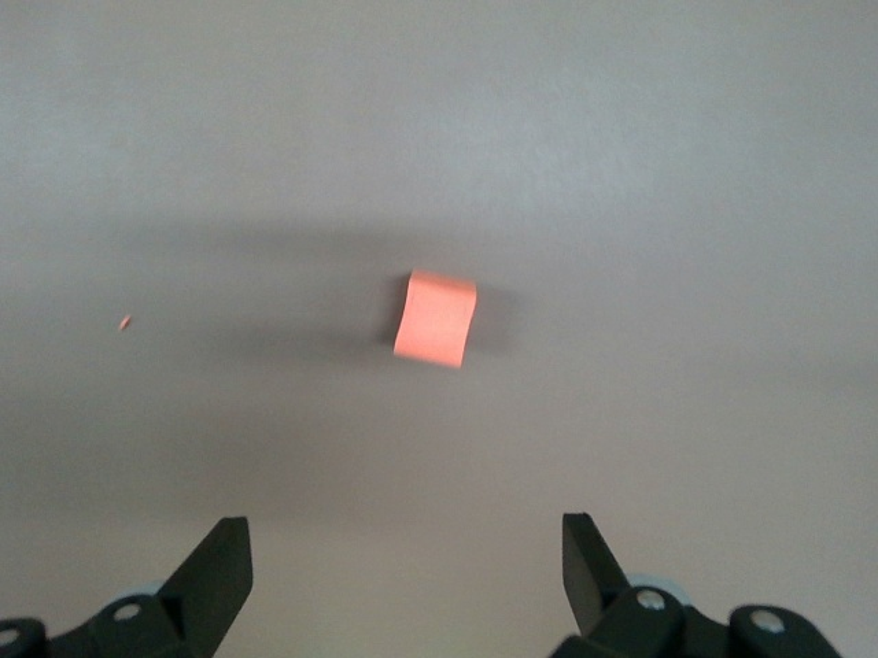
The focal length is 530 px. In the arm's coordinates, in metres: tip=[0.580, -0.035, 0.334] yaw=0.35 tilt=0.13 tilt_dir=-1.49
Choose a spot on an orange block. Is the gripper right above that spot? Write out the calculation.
Orange block: at (441, 302)
Where the gripper would land: (438, 317)
Error right in the picture ≈ 0.002 m
Error up in the picture ≈ 0.013 m
Picture right, in the arm's axes = (cos(yaw), sin(yaw)) = (cos(0.35), sin(0.35)) = (0.939, 0.343)
Picture up, in the arm's axes = (-sin(yaw), cos(yaw)) = (-0.343, 0.939)
Move = error right · picture right + error up · picture up = 0.002 · (0.939, 0.343) + 0.013 · (-0.343, 0.939) = (-0.003, 0.013) m
Target = tip + move = (0.580, -0.035) + (-0.003, 0.013) = (0.577, -0.022) m
Distance to move = √((-0.003)² + 0.013²) = 0.013 m
Lined up (within 0.02 m)? 0.013 < 0.02, so yes
